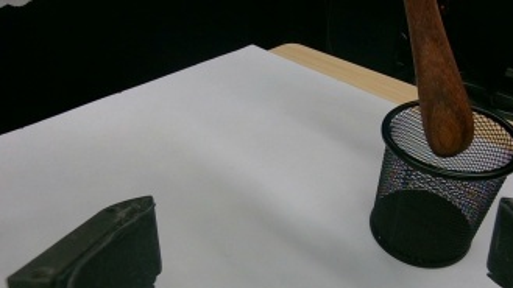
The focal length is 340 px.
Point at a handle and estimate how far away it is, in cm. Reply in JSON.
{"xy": [445, 108], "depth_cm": 18.9}
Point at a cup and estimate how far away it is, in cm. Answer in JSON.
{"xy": [437, 193], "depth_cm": 21.1}
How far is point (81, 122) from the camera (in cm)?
42.5
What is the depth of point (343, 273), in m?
0.26
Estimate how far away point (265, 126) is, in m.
0.41
